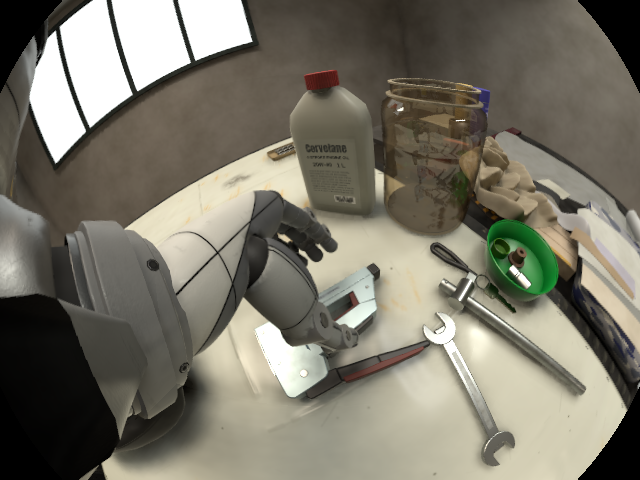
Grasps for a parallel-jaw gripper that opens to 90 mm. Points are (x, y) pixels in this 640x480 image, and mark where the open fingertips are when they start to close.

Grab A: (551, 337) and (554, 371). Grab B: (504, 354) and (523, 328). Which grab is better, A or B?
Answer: B

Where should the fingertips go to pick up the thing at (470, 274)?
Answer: [[517, 358], [527, 335]]

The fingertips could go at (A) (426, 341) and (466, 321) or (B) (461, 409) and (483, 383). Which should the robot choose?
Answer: B

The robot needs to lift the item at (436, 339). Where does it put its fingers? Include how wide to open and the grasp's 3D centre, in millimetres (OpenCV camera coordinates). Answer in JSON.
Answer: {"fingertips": [[457, 401], [483, 381]], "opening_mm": 37, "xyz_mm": [153, 153, 136]}

